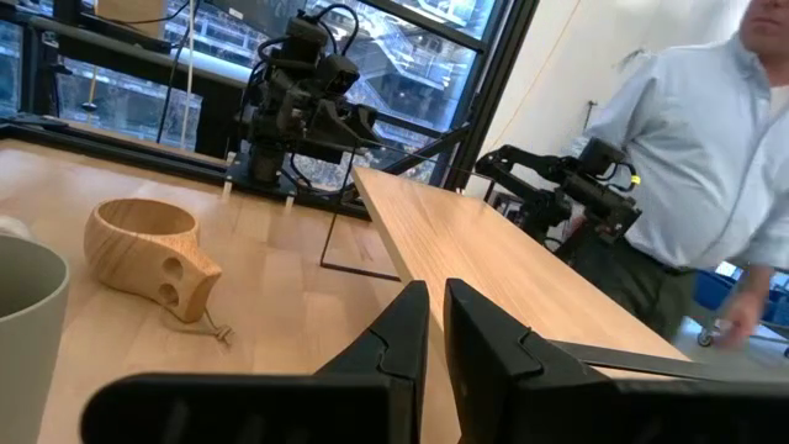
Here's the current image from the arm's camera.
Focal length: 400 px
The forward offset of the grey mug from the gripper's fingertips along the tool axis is 71 millimetres.
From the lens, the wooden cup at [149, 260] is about 350 millimetres away.
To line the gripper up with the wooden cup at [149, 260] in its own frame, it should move 231 millimetres to the left and 93 millimetres down.
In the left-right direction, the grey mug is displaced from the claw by 183 millimetres to the left.
